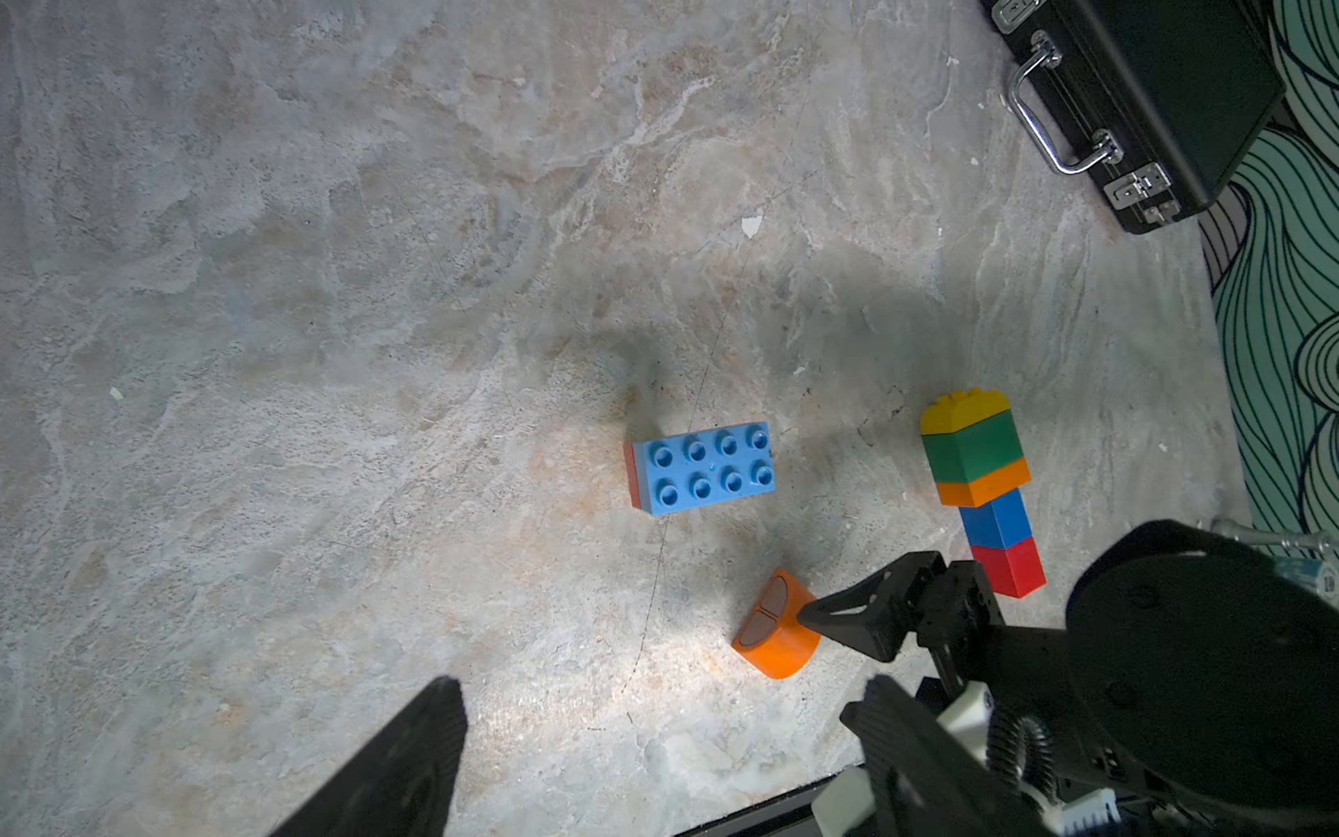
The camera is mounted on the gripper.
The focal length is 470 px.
(1) Is the blue oblong brick more than 0.01 metres in width? Reply YES or NO.
Solution: YES
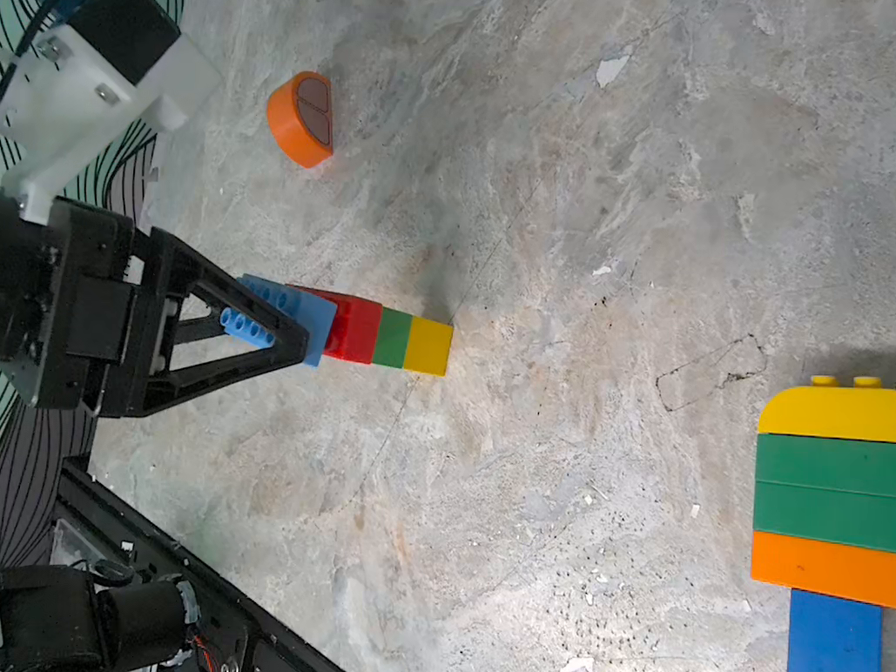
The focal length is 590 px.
(2) Is the orange round-topped brick more than 0.038 metres in width? Reply YES or NO.
Solution: YES
